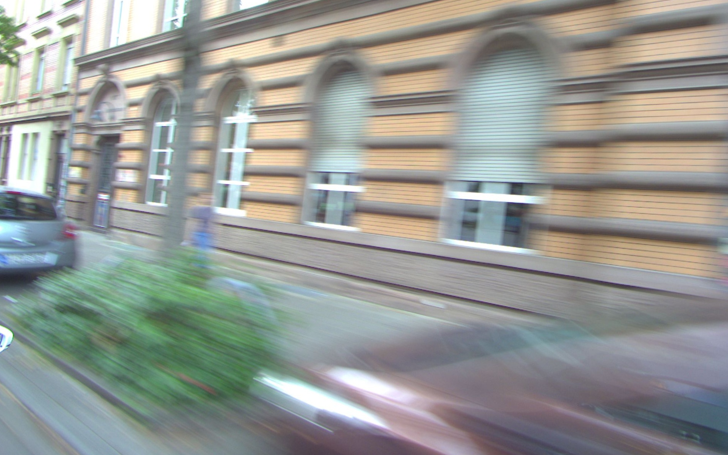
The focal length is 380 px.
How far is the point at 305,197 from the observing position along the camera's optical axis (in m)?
8.13

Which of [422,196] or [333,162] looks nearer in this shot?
[422,196]

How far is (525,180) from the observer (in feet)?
19.4

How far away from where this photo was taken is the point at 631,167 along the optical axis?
475 centimetres

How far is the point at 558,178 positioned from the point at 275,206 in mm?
5554

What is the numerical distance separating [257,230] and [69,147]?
33.4 feet

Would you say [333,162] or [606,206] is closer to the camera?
[606,206]

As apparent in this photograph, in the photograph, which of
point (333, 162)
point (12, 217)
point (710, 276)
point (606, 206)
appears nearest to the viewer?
point (710, 276)

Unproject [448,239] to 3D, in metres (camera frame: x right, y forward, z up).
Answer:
(1.47, 6.53, -0.21)

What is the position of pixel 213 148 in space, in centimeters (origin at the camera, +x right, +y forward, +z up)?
(-387, 976, 196)

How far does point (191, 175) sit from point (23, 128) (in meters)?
18.2

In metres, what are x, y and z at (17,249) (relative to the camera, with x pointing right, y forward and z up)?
(-5.01, 5.48, -0.30)

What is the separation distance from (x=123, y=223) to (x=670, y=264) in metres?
13.1

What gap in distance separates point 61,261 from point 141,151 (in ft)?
21.0

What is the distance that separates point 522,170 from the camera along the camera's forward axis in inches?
234

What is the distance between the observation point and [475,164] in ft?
20.9

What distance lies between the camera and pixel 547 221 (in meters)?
5.34

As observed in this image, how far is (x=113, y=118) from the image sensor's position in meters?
12.8

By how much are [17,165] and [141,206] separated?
10.3 metres

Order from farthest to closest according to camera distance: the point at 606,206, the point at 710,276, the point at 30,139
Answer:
the point at 30,139 → the point at 606,206 → the point at 710,276

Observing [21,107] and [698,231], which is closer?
[698,231]

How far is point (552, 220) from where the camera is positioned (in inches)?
209

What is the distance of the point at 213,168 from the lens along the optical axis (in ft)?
32.2
